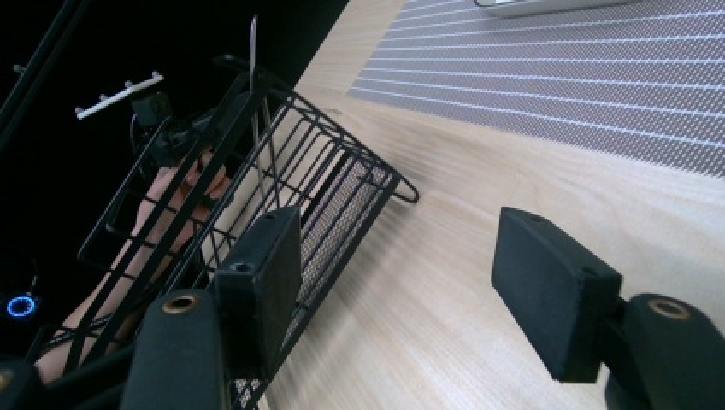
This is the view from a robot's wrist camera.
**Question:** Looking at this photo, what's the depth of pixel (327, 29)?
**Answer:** 1168 millimeters

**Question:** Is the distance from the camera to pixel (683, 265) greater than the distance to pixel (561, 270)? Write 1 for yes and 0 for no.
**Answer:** 1

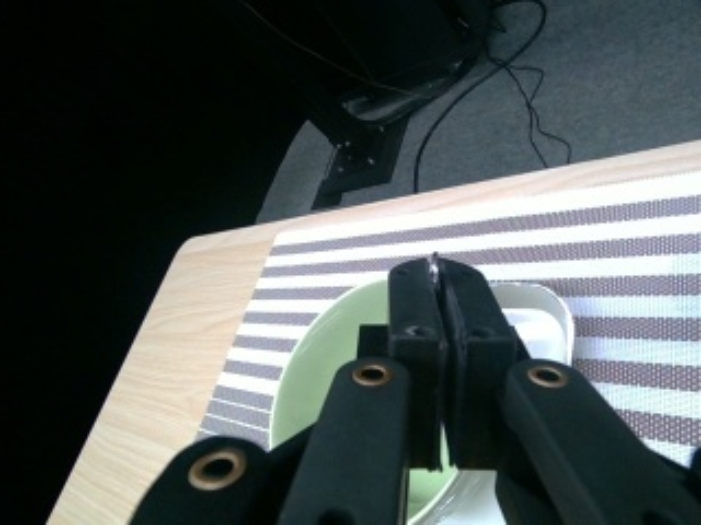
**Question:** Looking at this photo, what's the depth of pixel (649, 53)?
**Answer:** 1056 millimeters

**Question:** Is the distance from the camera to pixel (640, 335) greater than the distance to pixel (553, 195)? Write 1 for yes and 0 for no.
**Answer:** 0

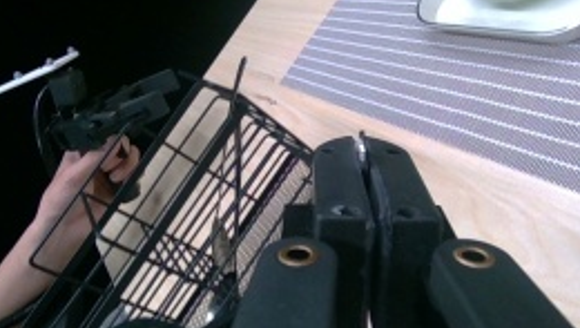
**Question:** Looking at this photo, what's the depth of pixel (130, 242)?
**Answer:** 566 millimeters

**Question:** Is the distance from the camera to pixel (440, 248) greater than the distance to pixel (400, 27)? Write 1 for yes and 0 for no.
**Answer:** 0

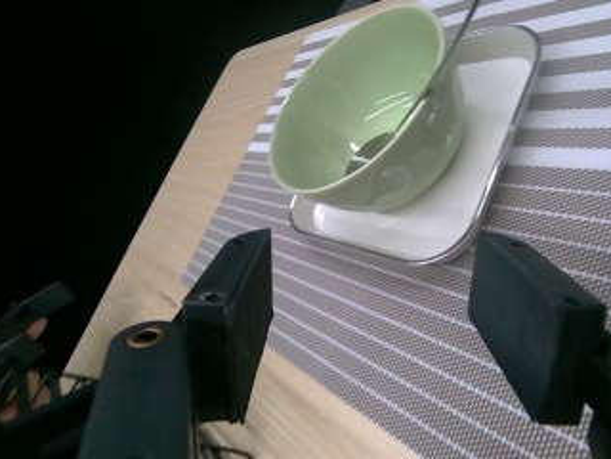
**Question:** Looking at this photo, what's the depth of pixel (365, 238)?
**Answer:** 262 millimeters

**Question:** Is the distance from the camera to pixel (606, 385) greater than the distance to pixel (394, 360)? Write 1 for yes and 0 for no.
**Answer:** 0

